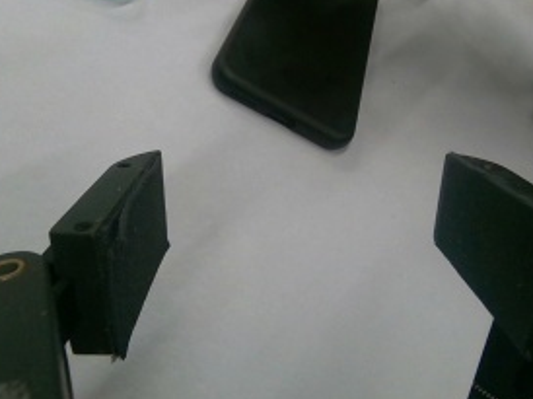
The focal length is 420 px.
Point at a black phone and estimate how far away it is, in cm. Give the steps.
Position in the image: (298, 37)
Opposite edges: (246, 3), (364, 66)
Span in pixels = √((364 - 246)² + (66 - 3)²) = 134 px
Actual span ≈ 7.5 cm
Distance from the camera = focal length × actual span / span in pixels = 420 × 7.5 / 134 = 23.5 cm
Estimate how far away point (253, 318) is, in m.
0.155
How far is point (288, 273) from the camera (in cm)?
17.0
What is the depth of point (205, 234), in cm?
16.3
